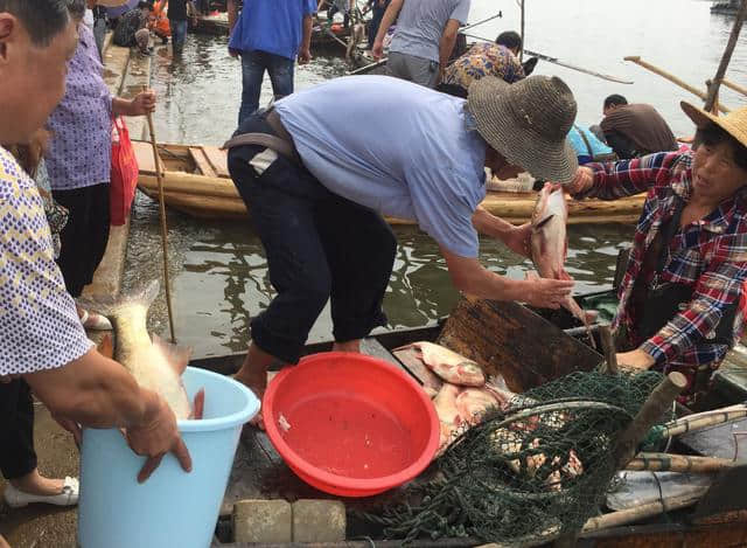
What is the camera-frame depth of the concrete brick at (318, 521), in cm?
275.4
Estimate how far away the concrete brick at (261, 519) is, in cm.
270.7
